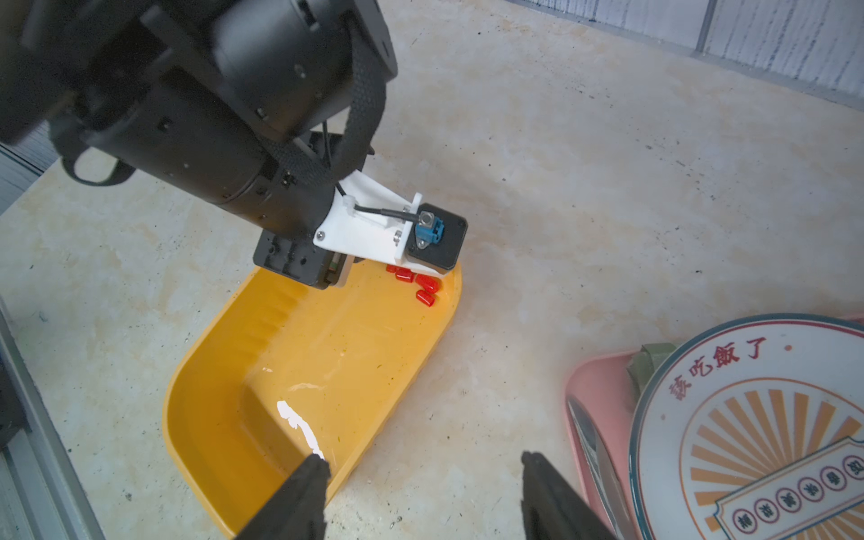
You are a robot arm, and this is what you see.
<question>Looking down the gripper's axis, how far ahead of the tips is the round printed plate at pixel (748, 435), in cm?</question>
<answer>8 cm</answer>
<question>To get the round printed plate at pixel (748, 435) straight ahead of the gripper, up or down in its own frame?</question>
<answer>down</answer>
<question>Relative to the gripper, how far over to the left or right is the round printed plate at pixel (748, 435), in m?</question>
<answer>right: 0.21 m</answer>
